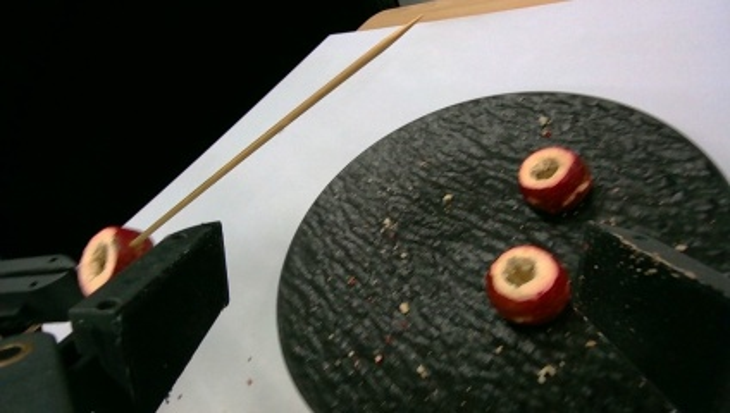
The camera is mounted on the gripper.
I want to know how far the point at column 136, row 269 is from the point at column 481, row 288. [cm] around 14.3 cm
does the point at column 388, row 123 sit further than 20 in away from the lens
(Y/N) N
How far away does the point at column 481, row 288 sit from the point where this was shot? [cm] around 17.1 cm
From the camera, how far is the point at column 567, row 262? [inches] around 6.2 in
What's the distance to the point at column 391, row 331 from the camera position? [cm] around 17.7 cm
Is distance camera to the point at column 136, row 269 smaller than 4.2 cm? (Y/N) N
